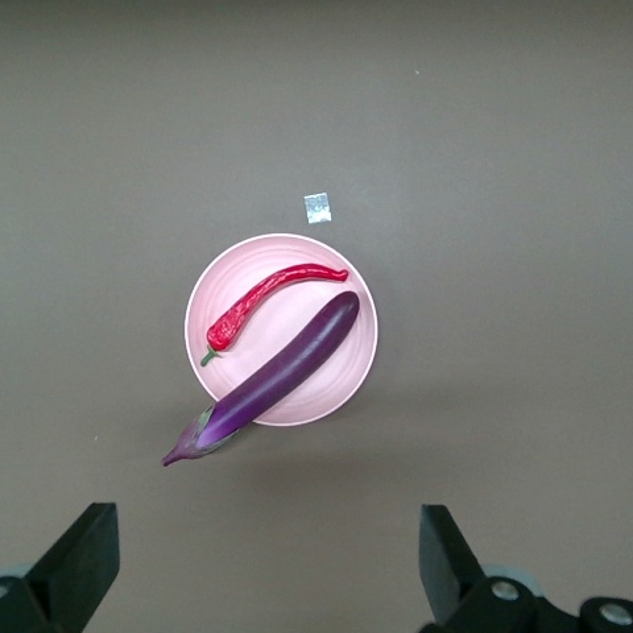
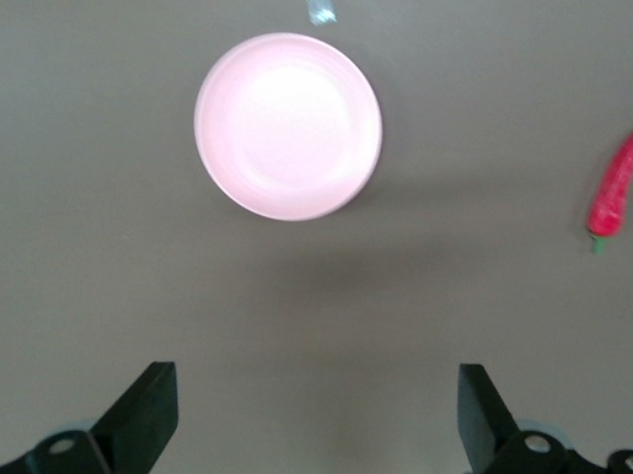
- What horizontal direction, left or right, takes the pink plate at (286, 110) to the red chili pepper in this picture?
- Right.
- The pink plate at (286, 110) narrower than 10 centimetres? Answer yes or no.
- No.
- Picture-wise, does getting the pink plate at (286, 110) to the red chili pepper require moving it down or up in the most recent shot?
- Down.
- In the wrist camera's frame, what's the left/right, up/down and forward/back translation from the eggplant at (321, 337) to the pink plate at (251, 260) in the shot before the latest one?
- 7 centimetres left, 8 centimetres up and 4 centimetres forward.
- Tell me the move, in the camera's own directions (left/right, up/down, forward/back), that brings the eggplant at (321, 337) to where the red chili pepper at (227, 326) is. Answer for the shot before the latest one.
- 9 centimetres left, 1 centimetre up and 3 centimetres forward.
